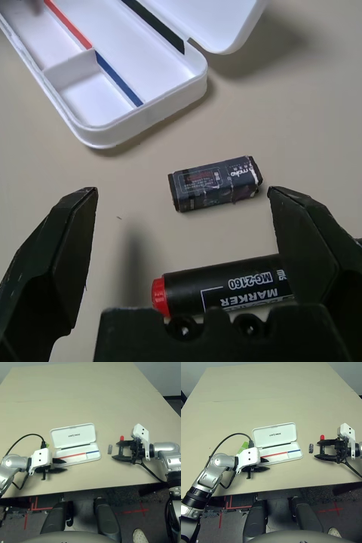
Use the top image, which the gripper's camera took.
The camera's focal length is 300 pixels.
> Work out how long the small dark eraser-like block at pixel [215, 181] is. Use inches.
1.6 in
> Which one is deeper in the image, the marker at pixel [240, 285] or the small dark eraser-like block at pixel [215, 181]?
the small dark eraser-like block
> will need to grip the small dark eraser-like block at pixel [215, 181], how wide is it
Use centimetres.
2.0 cm
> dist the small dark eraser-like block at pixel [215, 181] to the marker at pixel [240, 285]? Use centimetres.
4.6 cm
